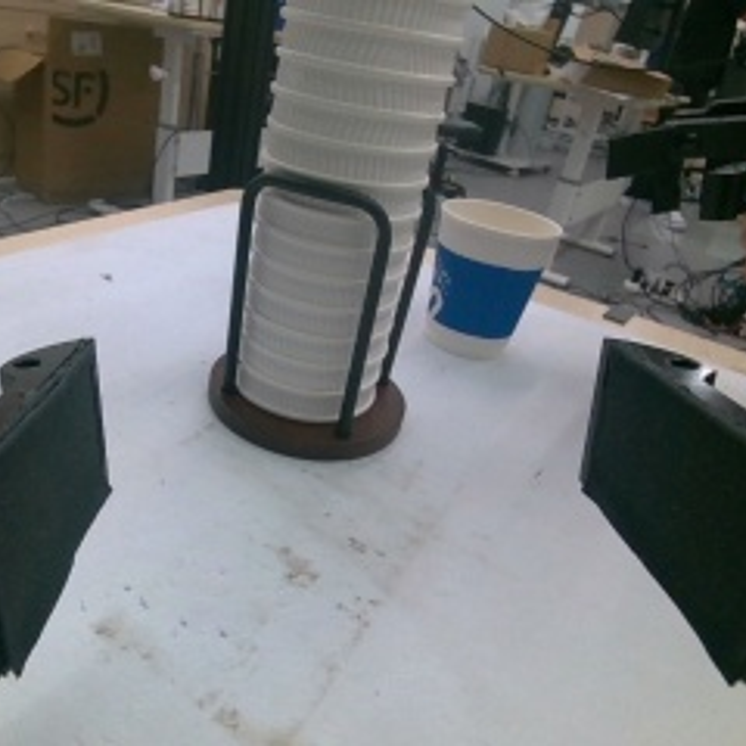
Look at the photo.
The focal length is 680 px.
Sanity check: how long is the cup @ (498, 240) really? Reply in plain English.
It's 108 millimetres long.
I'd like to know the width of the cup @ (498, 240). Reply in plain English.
Probably around 63 millimetres.
